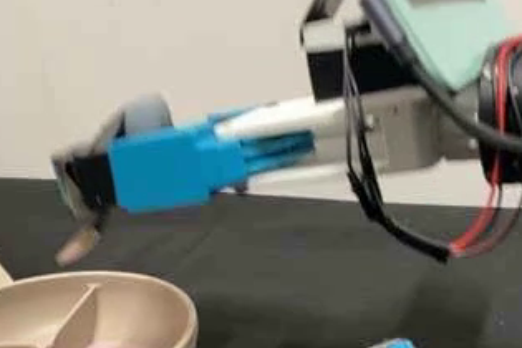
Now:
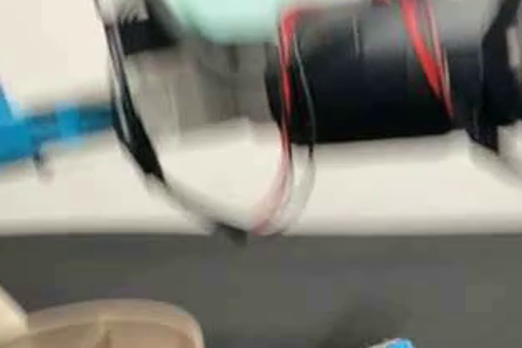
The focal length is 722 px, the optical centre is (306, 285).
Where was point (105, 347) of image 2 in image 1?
[94, 310]
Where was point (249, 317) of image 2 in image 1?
[238, 289]
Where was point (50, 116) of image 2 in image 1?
moved
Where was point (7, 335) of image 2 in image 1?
out of view
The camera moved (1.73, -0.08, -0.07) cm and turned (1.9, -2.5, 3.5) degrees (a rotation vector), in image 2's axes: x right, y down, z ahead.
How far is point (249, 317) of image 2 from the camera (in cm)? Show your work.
Match in image 1: (238, 289)
Lens distortion: small
Corrected for the turn = (238, 289) rotated by (-1.9, 2.5, -3.5) degrees = (271, 316)
Parallax in x = 271 - 249 = 22 px
Pixels from centre = 271 - 306 = -35 px
Depth = (focal length · move right - pixels from centre · move ahead) / parallax = (722 · 1.73 - (-35) · (-0.07)) / 22 = (1249.06 - 2.45) / 22 = 1246.61 / 22 = 56.7 cm
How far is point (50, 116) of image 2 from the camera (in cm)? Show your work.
Match in image 1: it moved, so can't triangulate
Depth ≈ 34.9 cm
